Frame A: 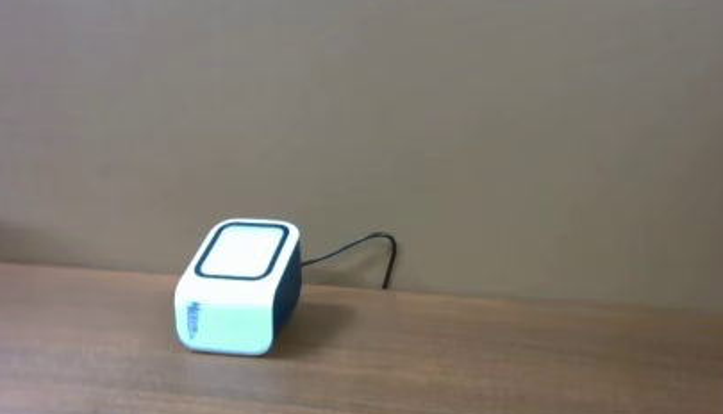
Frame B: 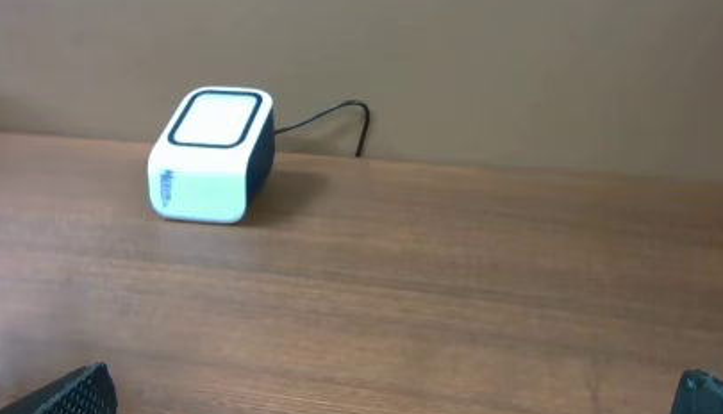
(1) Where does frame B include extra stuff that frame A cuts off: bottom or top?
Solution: bottom
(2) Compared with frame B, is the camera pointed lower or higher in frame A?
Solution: higher
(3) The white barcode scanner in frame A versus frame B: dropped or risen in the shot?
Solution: dropped
